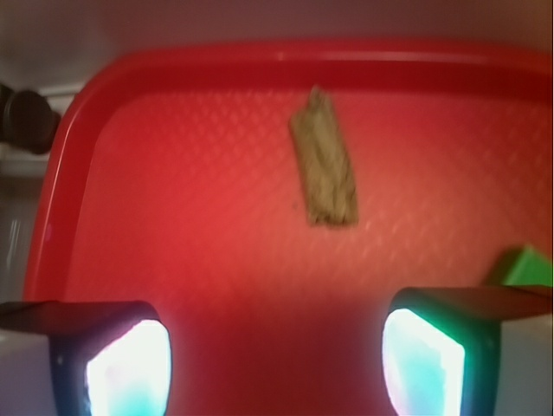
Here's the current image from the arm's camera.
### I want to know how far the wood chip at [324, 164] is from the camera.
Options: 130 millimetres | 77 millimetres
130 millimetres

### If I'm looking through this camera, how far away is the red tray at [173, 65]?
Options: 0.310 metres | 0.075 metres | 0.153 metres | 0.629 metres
0.153 metres

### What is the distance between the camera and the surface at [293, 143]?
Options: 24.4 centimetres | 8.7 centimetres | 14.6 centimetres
14.6 centimetres

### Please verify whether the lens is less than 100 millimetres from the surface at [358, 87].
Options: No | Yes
No

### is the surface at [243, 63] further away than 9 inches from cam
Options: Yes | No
No

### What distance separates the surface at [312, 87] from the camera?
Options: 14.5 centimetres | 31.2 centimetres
14.5 centimetres

